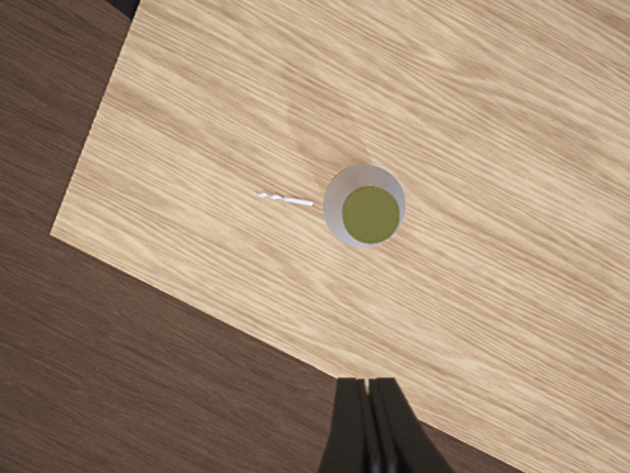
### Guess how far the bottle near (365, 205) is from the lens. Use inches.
7.3 in

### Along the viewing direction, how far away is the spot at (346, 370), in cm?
37.8 cm

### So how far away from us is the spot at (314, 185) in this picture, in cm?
34.6 cm

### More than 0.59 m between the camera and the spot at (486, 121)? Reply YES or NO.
NO

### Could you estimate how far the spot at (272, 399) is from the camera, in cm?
126.3 cm

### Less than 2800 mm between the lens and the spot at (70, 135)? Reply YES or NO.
YES

